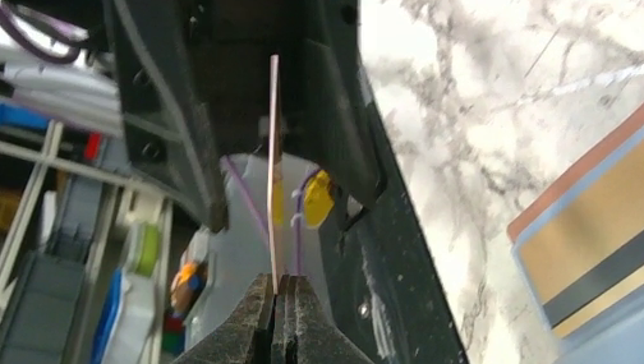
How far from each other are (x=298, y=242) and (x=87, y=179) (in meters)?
2.331

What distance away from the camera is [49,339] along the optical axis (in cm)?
200.7

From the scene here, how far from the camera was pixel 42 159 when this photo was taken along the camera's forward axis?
2532mm

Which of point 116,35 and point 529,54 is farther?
point 529,54

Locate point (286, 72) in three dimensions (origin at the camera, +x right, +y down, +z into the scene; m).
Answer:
(-0.016, -0.049, 0.250)

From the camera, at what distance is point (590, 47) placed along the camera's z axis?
0.304 metres

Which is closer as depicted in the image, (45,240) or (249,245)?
(249,245)

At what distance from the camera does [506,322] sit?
30.1 cm

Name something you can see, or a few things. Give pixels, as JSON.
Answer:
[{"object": "card", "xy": [275, 160]}]

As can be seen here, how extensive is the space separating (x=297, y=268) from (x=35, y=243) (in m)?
2.146

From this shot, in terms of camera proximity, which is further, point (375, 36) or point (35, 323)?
point (35, 323)

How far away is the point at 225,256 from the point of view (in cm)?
84.8

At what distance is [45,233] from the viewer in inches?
92.47

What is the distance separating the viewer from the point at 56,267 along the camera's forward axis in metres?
2.210

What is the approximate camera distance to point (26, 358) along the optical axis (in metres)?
1.926

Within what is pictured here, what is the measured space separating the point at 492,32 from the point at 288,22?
20.4 cm

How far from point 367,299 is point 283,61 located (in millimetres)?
241

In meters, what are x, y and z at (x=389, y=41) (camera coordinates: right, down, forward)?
(0.063, -0.133, 0.538)
